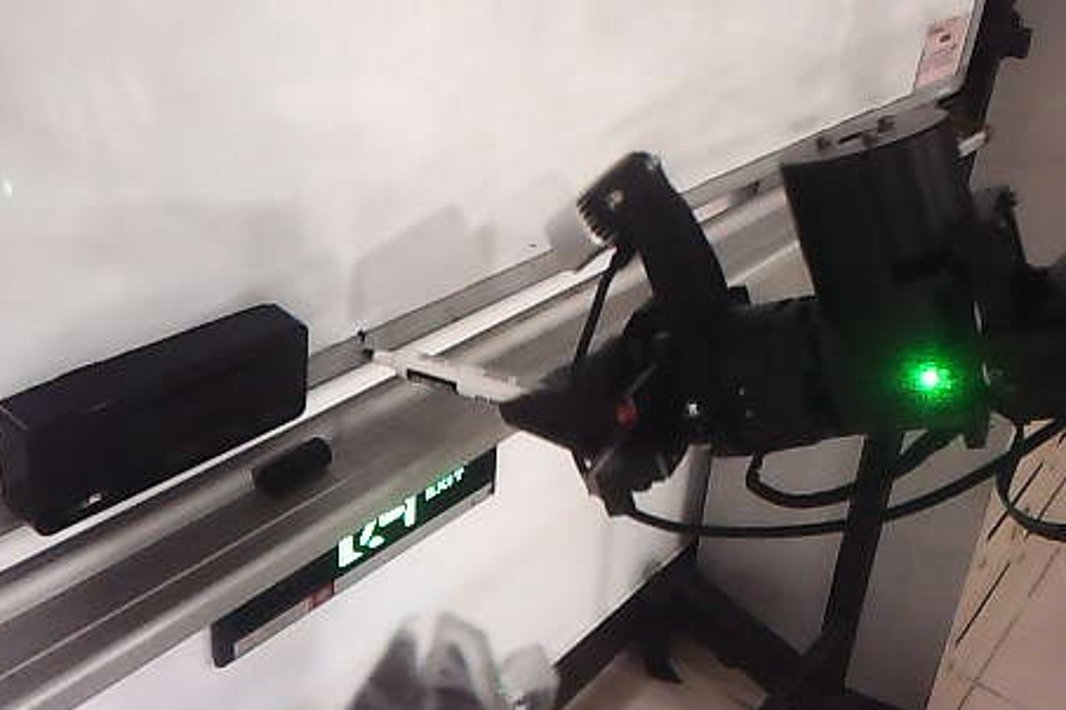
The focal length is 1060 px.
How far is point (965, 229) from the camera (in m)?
0.358
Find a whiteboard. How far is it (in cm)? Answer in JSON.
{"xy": [121, 69], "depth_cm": 38.0}
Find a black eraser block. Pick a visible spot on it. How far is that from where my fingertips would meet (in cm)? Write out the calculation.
Where the fingertips would meet: pixel (416, 675), depth ≈ 9.5 cm
Black eraser block: pixel (116, 426), depth ≈ 40.6 cm
Ahead = object depth - fingertip depth = 40.6 - 9.5 = 31.1 cm
Right of the fingertips ≈ -14.4 cm
Down from the fingertips ≈ 3.0 cm
Distance = √(ahead² + right² + down²) = √(31.1² + (-14.4)² + 3.0²) = 34.4 cm
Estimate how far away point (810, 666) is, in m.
1.535
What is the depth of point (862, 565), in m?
1.463
